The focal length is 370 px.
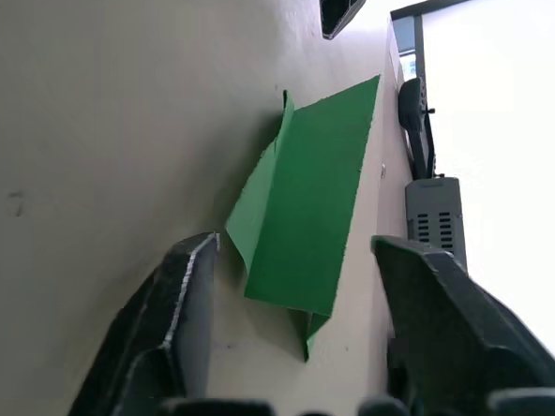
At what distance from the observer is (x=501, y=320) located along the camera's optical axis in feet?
0.204

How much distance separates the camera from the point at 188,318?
68mm

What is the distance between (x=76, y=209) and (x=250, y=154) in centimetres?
7.9

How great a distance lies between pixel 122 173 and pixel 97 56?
0.028m

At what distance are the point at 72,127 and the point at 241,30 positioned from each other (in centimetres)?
9.8

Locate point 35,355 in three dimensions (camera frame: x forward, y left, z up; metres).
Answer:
(0.069, 0.046, -0.028)

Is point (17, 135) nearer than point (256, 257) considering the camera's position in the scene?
Yes

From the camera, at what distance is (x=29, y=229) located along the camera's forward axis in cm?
6.9

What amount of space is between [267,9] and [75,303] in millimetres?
158

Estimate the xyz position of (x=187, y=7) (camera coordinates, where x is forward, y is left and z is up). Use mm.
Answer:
(118, 30, 65)

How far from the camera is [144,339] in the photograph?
0.197ft

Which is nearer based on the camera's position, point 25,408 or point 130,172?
point 25,408

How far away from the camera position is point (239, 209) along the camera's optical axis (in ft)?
0.405

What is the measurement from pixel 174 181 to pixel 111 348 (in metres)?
0.055

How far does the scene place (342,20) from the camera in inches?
7.73

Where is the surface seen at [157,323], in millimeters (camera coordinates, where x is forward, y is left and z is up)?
(62, 20, -20)

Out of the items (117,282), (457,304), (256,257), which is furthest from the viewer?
(256,257)

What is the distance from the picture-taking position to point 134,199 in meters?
0.091

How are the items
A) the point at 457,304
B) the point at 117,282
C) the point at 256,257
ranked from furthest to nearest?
the point at 256,257, the point at 117,282, the point at 457,304

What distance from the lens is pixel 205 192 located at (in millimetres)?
118

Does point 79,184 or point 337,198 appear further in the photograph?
point 337,198

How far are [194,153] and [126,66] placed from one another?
32 millimetres

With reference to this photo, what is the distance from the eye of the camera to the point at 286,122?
157 millimetres
